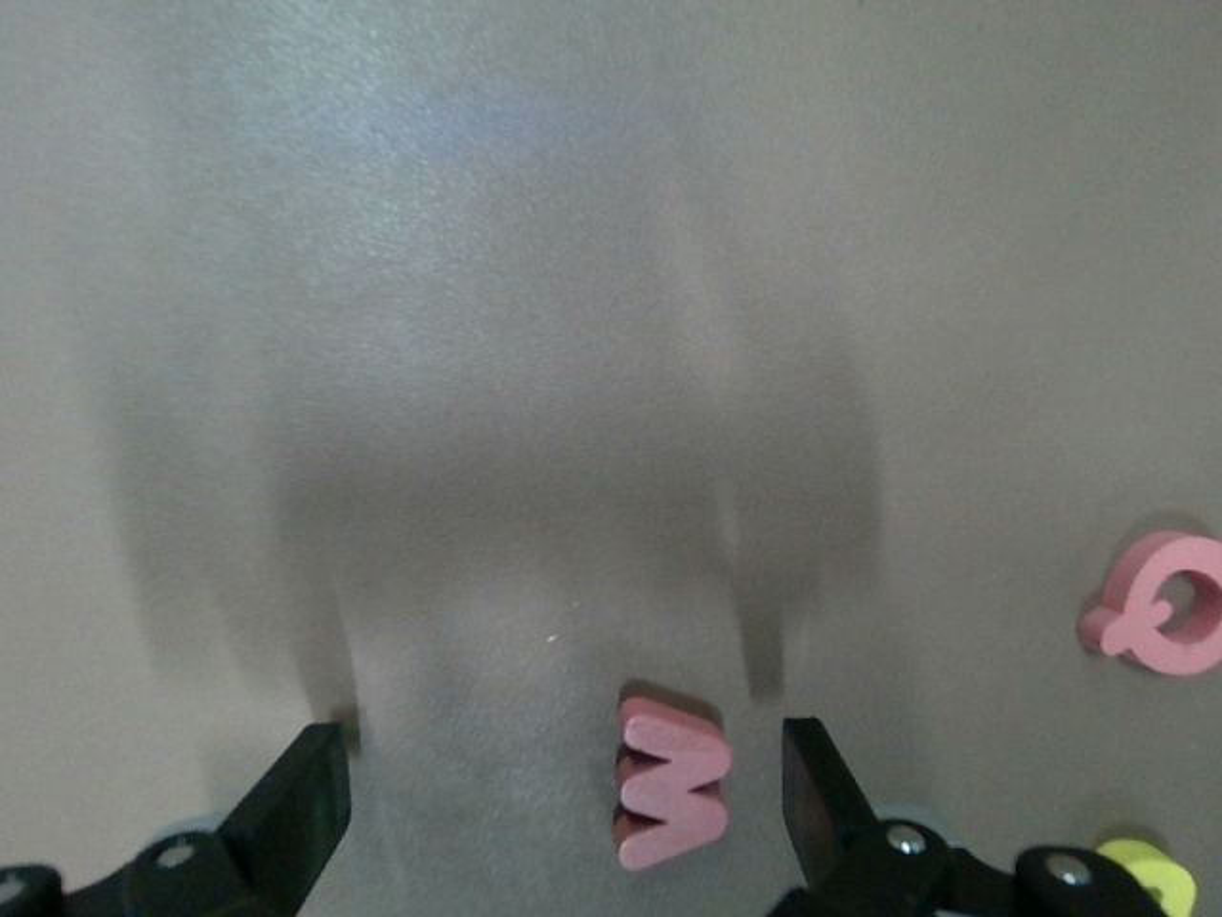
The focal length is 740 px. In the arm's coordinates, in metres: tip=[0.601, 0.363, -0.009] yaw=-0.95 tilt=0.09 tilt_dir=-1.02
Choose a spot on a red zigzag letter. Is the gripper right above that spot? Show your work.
Red zigzag letter: pixel (676, 812)
Where the gripper would land: (566, 730)
Gap right in the image ≈ 0.023 m
Gap up in the image ≈ -0.014 m
Image right, in the arm's axes = (cos(yaw), sin(yaw)) = (cos(-0.95), sin(-0.95)) = (0.582, -0.813)
Image up, in the arm's axes = (-sin(yaw), cos(yaw)) = (0.813, 0.582)
Move = gap right · image right + gap up · image up = 0.023 · (0.582, -0.813) + (-0.014) · (0.813, 0.582) = (0.002, -0.027) m
Target = tip + move = (0.601, 0.363) + (0.002, -0.027) = (0.603, 0.336) m
Length of the move = √(0.002² + (-0.027)²) = 0.027 m
Lined up (within 0.02 m)? 0.027 ≥ 0.02, so no
